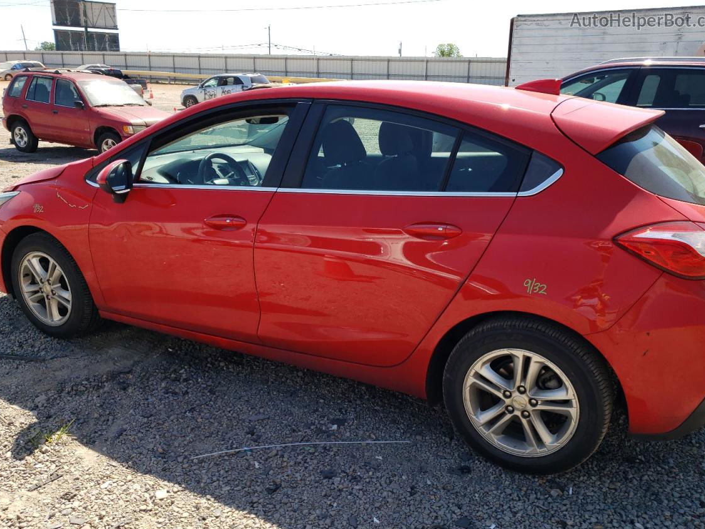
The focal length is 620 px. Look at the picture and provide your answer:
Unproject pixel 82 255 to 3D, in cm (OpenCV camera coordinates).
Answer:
(-165, -6, 386)

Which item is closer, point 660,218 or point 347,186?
point 660,218

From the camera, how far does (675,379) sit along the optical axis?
2417 mm

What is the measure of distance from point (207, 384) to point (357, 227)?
4.77 feet

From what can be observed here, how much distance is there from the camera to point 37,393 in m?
3.56

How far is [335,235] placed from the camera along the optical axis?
9.66 feet

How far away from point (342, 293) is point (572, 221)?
1.11 metres

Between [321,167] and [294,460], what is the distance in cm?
143

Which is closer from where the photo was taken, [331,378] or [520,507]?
[520,507]

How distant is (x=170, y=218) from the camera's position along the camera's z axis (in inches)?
135

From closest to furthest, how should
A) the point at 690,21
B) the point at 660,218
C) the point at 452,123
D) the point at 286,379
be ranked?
the point at 660,218
the point at 452,123
the point at 286,379
the point at 690,21

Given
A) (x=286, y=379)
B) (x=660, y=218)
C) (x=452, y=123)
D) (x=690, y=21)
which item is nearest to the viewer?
(x=660, y=218)

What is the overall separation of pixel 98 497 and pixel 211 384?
1.03m

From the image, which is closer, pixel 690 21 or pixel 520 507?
pixel 520 507

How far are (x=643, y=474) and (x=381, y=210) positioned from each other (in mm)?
1714

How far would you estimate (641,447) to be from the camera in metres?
3.01

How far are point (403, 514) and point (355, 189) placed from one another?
1.48 metres

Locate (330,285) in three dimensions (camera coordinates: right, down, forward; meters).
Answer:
(-0.11, 0.10, 3.01)

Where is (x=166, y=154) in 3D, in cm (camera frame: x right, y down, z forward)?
(-107, -63, 362)

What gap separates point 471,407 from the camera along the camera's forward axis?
2.84 m

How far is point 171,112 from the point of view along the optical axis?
56.3 ft

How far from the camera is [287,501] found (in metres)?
2.68

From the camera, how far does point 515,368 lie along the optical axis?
2.66m
